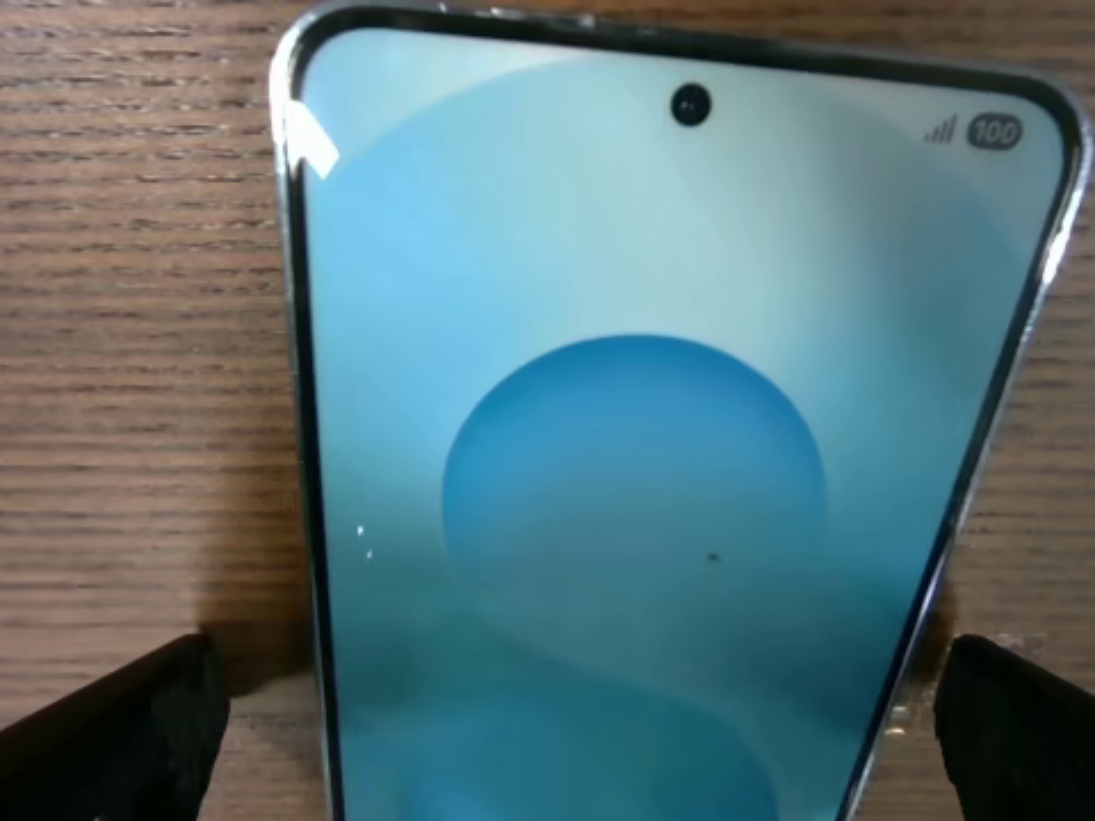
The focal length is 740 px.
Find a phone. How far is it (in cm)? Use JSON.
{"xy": [671, 252], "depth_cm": 6.8}
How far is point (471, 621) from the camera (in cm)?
8.5
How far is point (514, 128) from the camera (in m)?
0.06
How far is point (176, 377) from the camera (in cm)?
8.2
